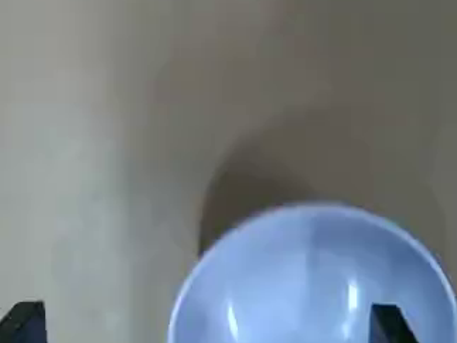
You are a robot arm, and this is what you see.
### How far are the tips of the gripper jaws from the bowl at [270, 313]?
12.9 cm

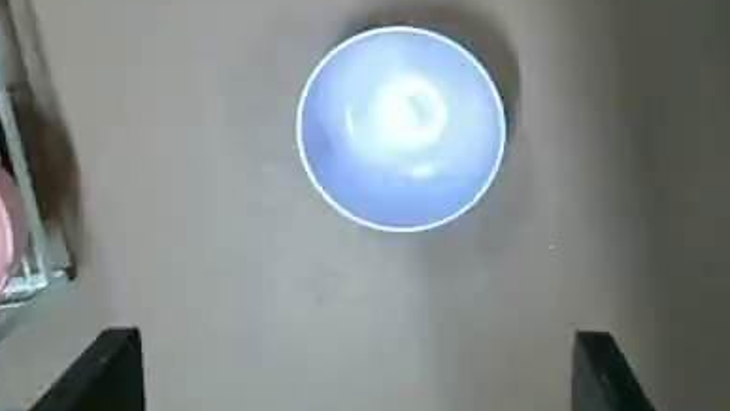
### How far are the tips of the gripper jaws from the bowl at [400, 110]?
35.8 cm

